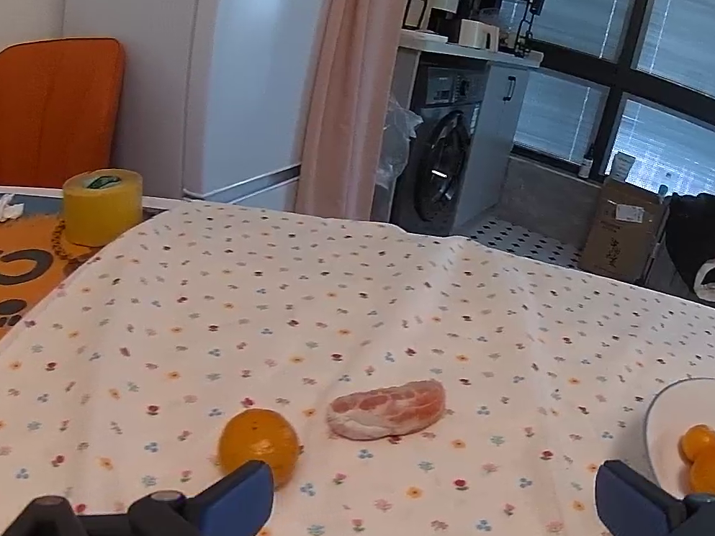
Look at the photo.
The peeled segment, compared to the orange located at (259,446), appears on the right side in the image.
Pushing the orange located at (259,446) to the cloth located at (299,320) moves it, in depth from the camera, farther
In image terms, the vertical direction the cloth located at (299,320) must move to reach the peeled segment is down.
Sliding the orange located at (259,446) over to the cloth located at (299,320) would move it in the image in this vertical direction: up.
